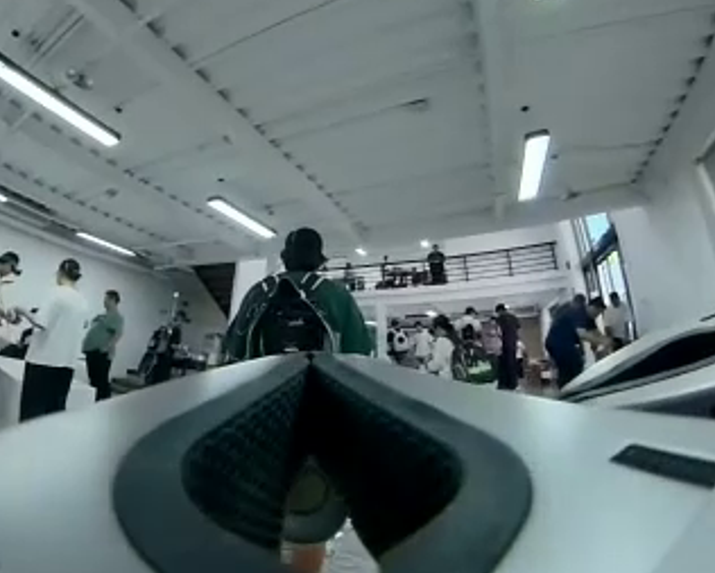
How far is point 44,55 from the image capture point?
4.720 feet

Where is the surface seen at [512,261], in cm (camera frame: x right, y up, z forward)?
(240.9, 30.9, 523.9)

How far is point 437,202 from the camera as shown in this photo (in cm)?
411.5

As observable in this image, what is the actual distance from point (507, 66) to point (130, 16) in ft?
8.167

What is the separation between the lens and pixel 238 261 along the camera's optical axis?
470.8cm

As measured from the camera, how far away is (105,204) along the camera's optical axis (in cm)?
393.9

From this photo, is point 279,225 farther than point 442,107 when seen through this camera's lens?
Yes

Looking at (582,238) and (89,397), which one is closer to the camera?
(89,397)

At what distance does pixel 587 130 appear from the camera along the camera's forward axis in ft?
8.778

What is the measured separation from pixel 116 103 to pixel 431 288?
4.694 meters

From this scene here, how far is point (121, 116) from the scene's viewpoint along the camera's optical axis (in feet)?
7.277

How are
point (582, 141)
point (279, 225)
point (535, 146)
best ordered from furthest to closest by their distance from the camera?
point (279, 225)
point (582, 141)
point (535, 146)

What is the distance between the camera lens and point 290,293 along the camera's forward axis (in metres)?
1.309

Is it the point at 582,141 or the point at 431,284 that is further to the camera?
the point at 431,284

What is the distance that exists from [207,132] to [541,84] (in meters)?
2.762

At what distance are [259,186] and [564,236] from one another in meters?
4.587

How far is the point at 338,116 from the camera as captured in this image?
8.058 feet

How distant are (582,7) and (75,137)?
4320 mm

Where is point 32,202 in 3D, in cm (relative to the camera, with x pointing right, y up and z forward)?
(-443.7, 87.8, 337.5)

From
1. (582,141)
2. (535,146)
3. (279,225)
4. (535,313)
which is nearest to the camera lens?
(535,146)

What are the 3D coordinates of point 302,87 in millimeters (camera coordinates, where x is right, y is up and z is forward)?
(-368, 1387, 2092)

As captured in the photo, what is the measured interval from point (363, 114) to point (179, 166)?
2.024 metres

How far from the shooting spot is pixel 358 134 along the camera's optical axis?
8.857 ft
